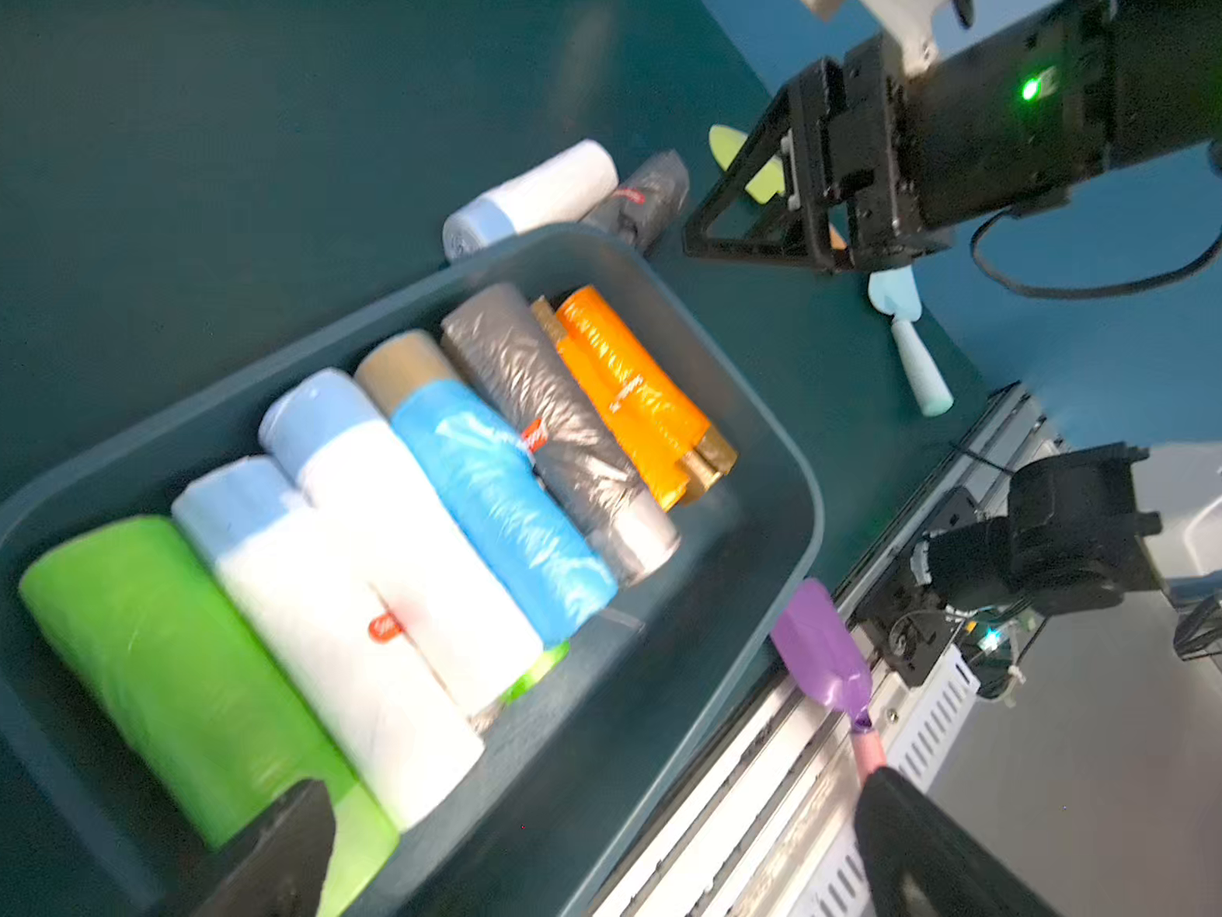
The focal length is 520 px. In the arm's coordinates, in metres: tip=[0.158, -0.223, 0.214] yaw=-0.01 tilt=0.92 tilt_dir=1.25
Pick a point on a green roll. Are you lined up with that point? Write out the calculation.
Green roll: pixel (178, 677)
Going straight down, the gripper lands at: (468, 750)
Gap right in the image ≈ -0.098 m
Gap up in the image ≈ 0.023 m
Image right, in the arm's axes = (cos(yaw), sin(yaw)) = (cos(-0.01), sin(-0.01)) = (1.000, -0.010)
Image up, in the arm's axes = (-sin(yaw), cos(yaw)) = (0.010, 1.000)
Move = gap right * image right + gap up * image up = -0.098 * (1.000, -0.010) + 0.023 * (0.010, 1.000) = (-0.098, 0.024) m
New position = tip + move = (0.158, -0.223) + (-0.098, 0.024) = (0.060, -0.199) m
Length of the move = sqrt((-0.098)^2 + 0.024^2) = 0.101 m
Lined up (within 0.02 m)? 0.101 >= 0.02, so no
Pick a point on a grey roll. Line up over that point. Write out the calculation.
Grey roll: pixel (649, 198)
Going straight down, the gripper lands at: (468, 750)
Gap right in the image ≈ 0.111 m
Gap up in the image ≈ 0.355 m
Image right, in the arm's axes = (cos(yaw), sin(yaw)) = (cos(-0.01), sin(-0.01)) = (1.000, -0.010)
Image up, in the arm's axes = (-sin(yaw), cos(yaw)) = (0.010, 1.000)
Move = gap right * image right + gap up * image up = 0.111 * (1.000, -0.010) + 0.355 * (0.010, 1.000) = (0.115, 0.354) m
New position = tip + move = (0.158, -0.223) + (0.115, 0.354) = (0.273, 0.131) m
Length of the move = sqrt(0.115^2 + 0.354^2) = 0.372 m
Already lined up (within 0.02 m)? 0.372 >= 0.02, so no
